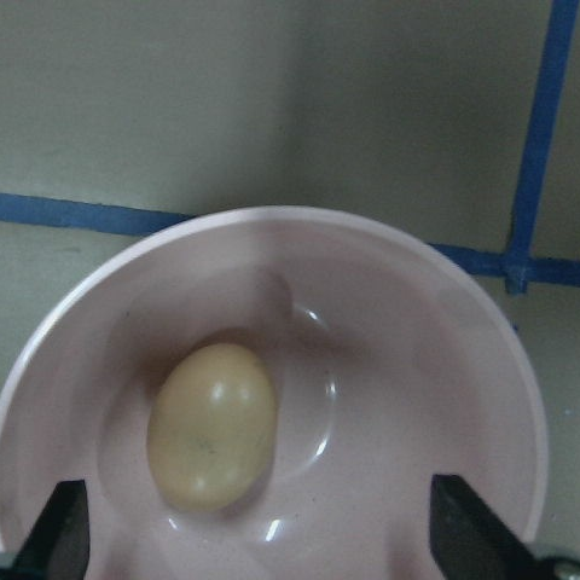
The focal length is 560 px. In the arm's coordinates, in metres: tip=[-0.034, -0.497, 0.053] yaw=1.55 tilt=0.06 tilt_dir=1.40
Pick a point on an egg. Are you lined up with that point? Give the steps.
Egg: at (214, 411)
Spot straight below the gripper: (248, 470)
Error right in the picture ≈ -0.010 m
Error up in the picture ≈ 0.019 m
Picture right, in the arm's axes = (cos(yaw), sin(yaw)) = (cos(1.55), sin(1.55)) = (0.021, 1.000)
Picture up, in the arm's axes = (-sin(yaw), cos(yaw)) = (-1.000, 0.021)
Move = error right × picture right + error up × picture up = -0.010 × (0.021, 1.000) + 0.019 × (-1.000, 0.021) = (-0.019, -0.010) m
New position = tip + move = (-0.034, -0.497) + (-0.019, -0.010) = (-0.053, -0.507) m
Length of the move = √((-0.019)² + (-0.010)²) = 0.021 m
Lined up (within 0.02 m)? 0.021 ≥ 0.02, so no
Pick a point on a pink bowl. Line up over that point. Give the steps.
Pink bowl: at (405, 381)
Spot straight below the gripper: (248, 470)
Error right in the picture ≈ 0.054 m
Error up in the picture ≈ 0.023 m
Picture right, in the arm's axes = (cos(yaw), sin(yaw)) = (cos(1.55), sin(1.55)) = (0.021, 1.000)
Picture up, in the arm's axes = (-sin(yaw), cos(yaw)) = (-1.000, 0.021)
Move = error right × picture right + error up × picture up = 0.054 × (0.021, 1.000) + 0.023 × (-1.000, 0.021) = (-0.022, 0.054) m
New position = tip + move = (-0.034, -0.497) + (-0.022, 0.054) = (-0.056, -0.443) m
Length of the move = √((-0.022)² + 0.054²) = 0.058 m
Lined up to begin with (within 0.02 m)? 0.058 ≥ 0.02, so no
